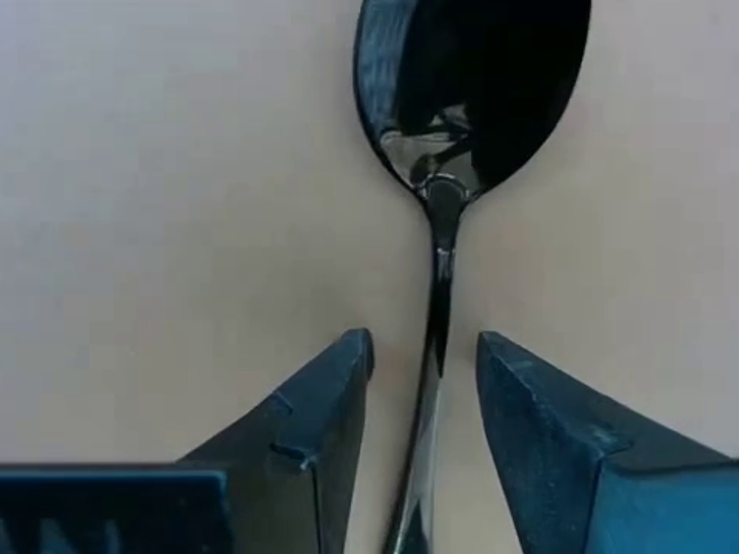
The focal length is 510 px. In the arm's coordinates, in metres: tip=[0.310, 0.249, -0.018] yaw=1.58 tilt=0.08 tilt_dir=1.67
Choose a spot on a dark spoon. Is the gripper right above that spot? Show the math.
Dark spoon: at (471, 77)
Going straight down, the gripper lands at: (432, 362)
Offset right in the picture ≈ 0.006 m
Offset up in the picture ≈ 0.058 m
Picture right, in the arm's axes = (cos(yaw), sin(yaw)) = (cos(1.58), sin(1.58)) = (-0.009, 1.000)
Picture up, in the arm's axes = (-sin(yaw), cos(yaw)) = (-1.000, -0.009)
Move = offset right × picture right + offset up × picture up = 0.006 × (-0.009, 1.000) + 0.058 × (-1.000, -0.009) = (-0.058, 0.005) m
New position = tip + move = (0.310, 0.249) + (-0.058, 0.005) = (0.252, 0.254) m
Distance to move = √((-0.058)² + 0.005²) = 0.058 m
Lined up (within 0.02 m)? 0.058 ≥ 0.02, so no
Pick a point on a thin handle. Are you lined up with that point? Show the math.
Thin handle: at (433, 308)
Going straight down, the gripper lands at: (432, 362)
Offset right in the picture ≈ 0.000 m
Offset up in the picture ≈ 0.013 m
Picture right, in the arm's axes = (cos(yaw), sin(yaw)) = (cos(1.58), sin(1.58)) = (-0.009, 1.000)
Picture up, in the arm's axes = (-sin(yaw), cos(yaw)) = (-1.000, -0.009)
Move = offset right × picture right + offset up × picture up = 0.000 × (-0.009, 1.000) + 0.013 × (-1.000, -0.009) = (-0.013, 0.000) m
New position = tip + move = (0.310, 0.249) + (-0.013, 0.000) = (0.297, 0.249) m
Distance to move = √((-0.013)² + 0.000²) = 0.013 m
Lined up (within 0.02 m)? 0.013 < 0.02, so yes
